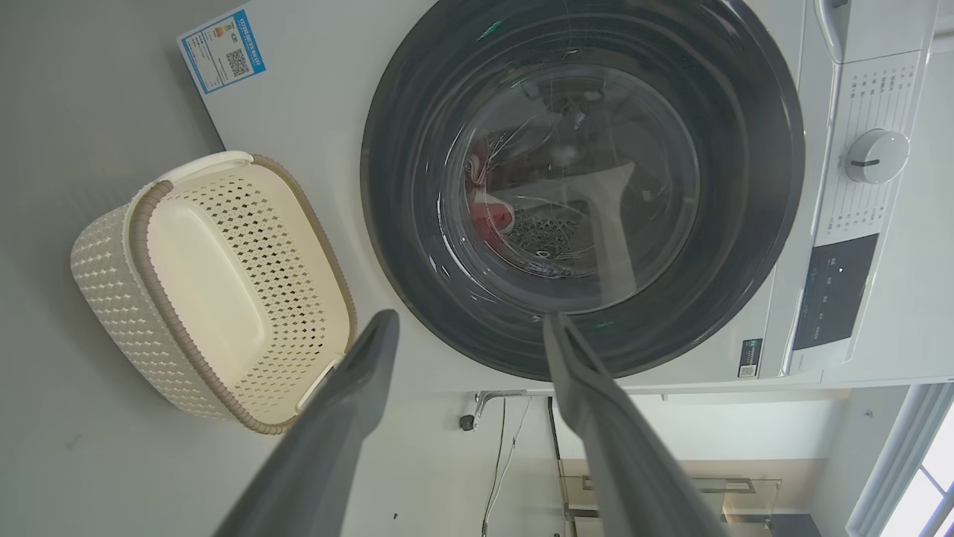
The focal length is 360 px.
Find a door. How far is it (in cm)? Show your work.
Position in the image: (745, 149)
Edge pixels: (362, 190), (800, 190)
Size in the image = 800 - 362 = 438 px
Real size ≈ 43.3 cm
Depth = focal length × real size / size in the image = 360 × 43.3 / 438 = 35.6 cm
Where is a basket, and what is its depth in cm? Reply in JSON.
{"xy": [104, 275], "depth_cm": 24.4}
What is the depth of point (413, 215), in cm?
41.4
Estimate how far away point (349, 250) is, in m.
0.477
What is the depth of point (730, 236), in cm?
36.7
